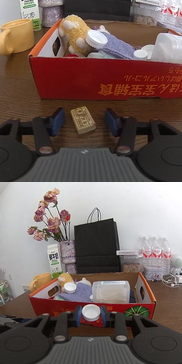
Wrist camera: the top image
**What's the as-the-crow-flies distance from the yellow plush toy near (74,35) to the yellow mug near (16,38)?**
16.1 centimetres

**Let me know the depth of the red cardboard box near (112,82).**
16.8 centimetres

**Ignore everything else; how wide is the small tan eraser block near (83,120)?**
2.3 centimetres

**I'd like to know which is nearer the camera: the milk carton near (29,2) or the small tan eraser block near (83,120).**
the small tan eraser block

